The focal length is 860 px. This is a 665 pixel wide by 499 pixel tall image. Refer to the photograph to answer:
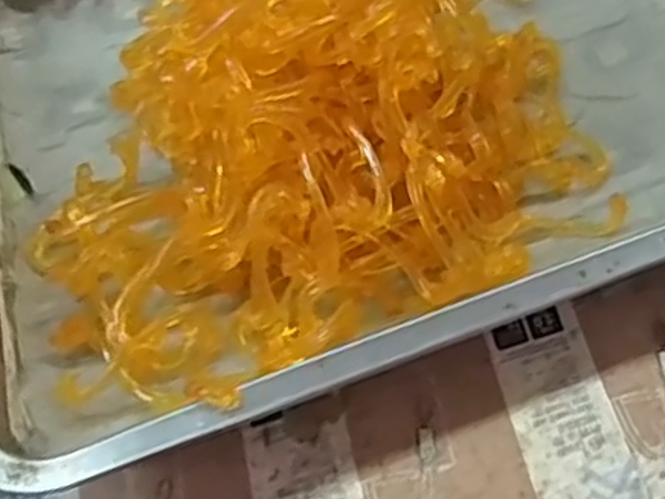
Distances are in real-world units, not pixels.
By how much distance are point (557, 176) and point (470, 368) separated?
8.9 centimetres

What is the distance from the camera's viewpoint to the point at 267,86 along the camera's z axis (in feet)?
1.10

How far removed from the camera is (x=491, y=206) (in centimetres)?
34.4

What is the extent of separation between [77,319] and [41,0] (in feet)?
0.57

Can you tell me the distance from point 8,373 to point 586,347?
8.22 inches

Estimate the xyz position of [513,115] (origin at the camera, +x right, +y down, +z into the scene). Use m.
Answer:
(0.075, -0.055, 0.344)

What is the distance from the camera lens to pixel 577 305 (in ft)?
1.10

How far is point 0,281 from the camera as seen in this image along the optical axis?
35.0 cm

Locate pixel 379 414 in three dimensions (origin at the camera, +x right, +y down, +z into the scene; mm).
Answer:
(19, 60, 331)

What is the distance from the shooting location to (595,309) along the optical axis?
0.33 metres

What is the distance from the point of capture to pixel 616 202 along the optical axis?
33.4 centimetres

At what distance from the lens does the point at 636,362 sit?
1.059 feet

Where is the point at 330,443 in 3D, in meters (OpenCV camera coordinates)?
(0.002, 0.069, 0.329)

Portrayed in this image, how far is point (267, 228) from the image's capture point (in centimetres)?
32.1

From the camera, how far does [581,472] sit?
0.31 m

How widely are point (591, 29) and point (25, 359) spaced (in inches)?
10.84
